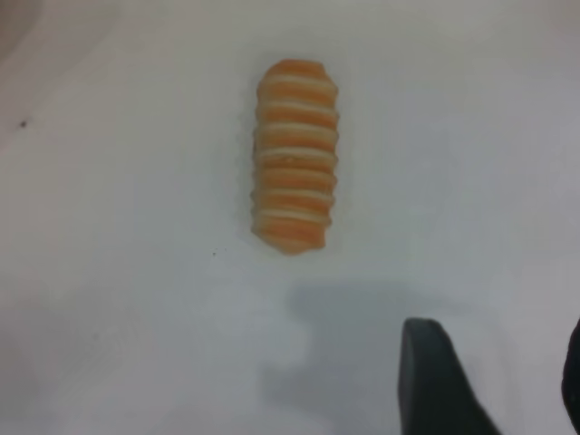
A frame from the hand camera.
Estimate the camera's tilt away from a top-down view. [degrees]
10
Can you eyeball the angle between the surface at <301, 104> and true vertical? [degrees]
79
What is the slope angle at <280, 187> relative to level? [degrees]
15
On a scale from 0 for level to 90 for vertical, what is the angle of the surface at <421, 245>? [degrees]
0
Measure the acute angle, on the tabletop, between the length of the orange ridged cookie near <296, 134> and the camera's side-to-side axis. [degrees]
89
